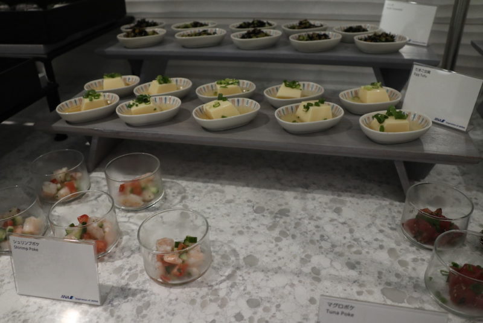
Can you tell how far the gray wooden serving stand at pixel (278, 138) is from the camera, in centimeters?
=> About 80.8 cm from the camera.
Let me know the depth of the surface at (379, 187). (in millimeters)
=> I'd say 834 mm.
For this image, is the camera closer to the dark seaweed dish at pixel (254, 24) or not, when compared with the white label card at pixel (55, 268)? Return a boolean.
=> False
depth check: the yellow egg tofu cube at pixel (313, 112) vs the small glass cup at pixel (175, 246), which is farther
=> It's the yellow egg tofu cube.
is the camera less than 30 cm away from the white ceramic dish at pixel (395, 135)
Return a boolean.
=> False
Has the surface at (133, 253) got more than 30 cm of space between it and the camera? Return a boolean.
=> True
